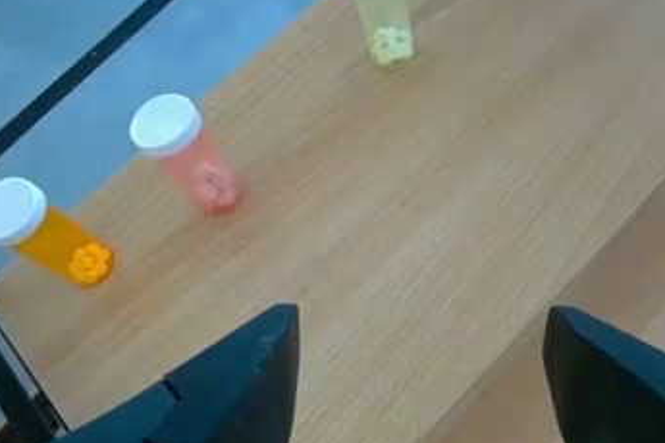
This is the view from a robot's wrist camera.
Query: Does nudging the orange bottle at (41, 234) on its left side, as the camera sees it, move it closer or farther, relative to the red-pink bottle at (186, 153)?
Result: Closer.
Query: Suppose a robot must pull the red-pink bottle at (186, 153), not push it, so it ends up further off-centre in the image. Which side of the red-pink bottle at (186, 153) should the gripper hold, right or left?
Result: Left.
Query: On a centred gripper, which side is a bumper pad against the orange bottle at (41, 234) least needed, left or right?
Result: Right.
